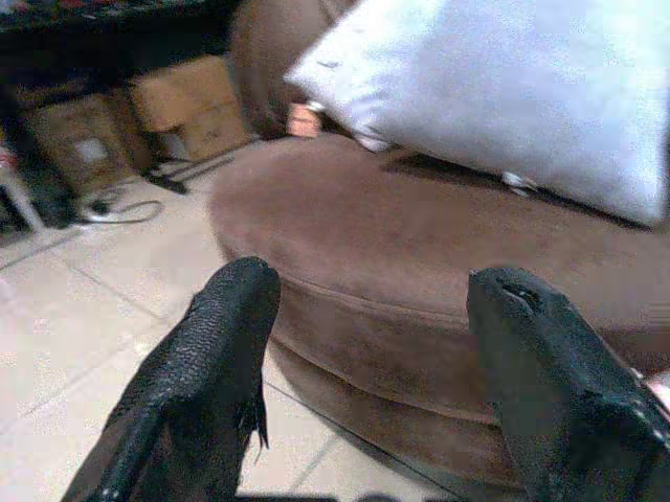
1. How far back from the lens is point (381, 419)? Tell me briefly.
The depth of point (381, 419) is 57.0 centimetres.
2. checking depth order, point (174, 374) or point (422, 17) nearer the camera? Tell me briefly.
Point (174, 374) and point (422, 17) differ in depth, and the closer of them is point (174, 374).
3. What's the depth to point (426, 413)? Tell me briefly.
Relative to the camera, point (426, 413) sits at a depth of 50.4 centimetres.
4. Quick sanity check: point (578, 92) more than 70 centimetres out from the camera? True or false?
false
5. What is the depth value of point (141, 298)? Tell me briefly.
The estimated depth of point (141, 298) from the camera is 114.6 centimetres.
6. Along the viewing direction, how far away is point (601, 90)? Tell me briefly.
Seen from the camera, point (601, 90) lies at a depth of 35.4 centimetres.
